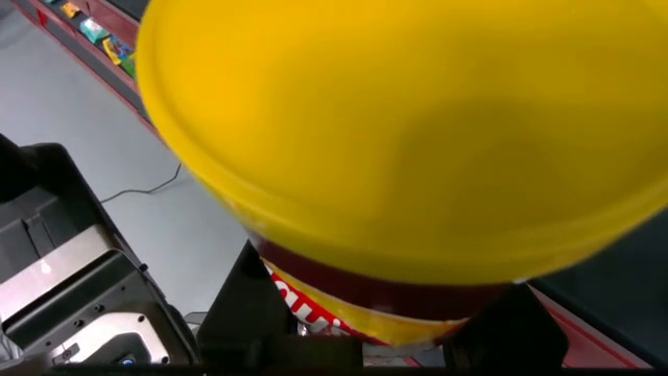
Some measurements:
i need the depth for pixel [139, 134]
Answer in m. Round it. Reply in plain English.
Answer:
From the lens, pixel [139, 134] is about 1.54 m away.
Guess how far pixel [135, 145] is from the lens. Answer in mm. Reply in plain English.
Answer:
Looking through the camera, pixel [135, 145] is about 1517 mm away.
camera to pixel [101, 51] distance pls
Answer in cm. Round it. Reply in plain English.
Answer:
Seen from the camera, pixel [101, 51] lies at a depth of 106 cm.
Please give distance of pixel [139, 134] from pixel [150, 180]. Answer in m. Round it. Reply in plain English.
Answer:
Straight-line distance, pixel [139, 134] to pixel [150, 180]: 0.26 m.
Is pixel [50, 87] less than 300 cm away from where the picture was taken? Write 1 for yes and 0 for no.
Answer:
1
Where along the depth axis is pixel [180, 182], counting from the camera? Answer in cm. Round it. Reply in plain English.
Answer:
Looking through the camera, pixel [180, 182] is about 142 cm away.
